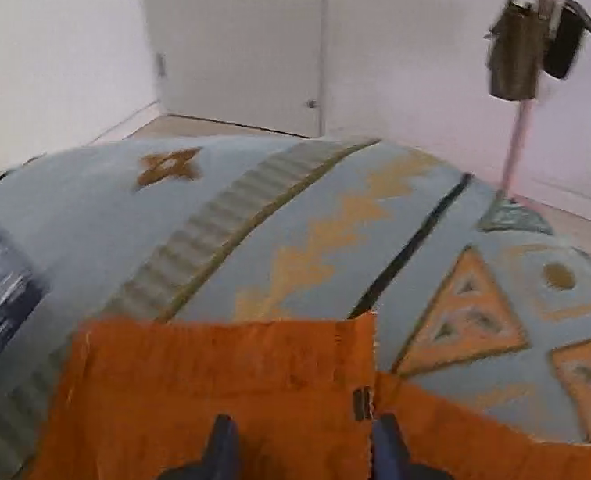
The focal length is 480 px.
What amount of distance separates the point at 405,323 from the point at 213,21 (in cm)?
182.6

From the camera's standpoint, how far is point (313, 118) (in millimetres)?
1814

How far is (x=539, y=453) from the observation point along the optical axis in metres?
0.12

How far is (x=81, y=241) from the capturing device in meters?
0.20

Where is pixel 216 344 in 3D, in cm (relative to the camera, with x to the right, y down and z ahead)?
(-2.4, 3.1, 14.0)

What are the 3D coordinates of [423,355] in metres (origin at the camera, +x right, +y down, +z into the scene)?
(0.044, 0.039, 0.159)

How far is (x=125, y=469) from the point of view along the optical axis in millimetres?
120

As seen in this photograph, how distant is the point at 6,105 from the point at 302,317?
164.9cm

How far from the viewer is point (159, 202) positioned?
0.723ft

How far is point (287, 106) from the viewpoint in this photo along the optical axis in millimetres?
1835

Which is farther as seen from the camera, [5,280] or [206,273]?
[206,273]

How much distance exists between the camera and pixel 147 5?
1.79m

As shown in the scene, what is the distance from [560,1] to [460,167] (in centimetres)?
75.5

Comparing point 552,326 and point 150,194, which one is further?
point 150,194

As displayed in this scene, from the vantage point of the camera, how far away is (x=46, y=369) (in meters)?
0.15

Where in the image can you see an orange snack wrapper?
(232, 403)

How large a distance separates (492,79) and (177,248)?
3.739 ft

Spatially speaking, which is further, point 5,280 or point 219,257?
point 219,257
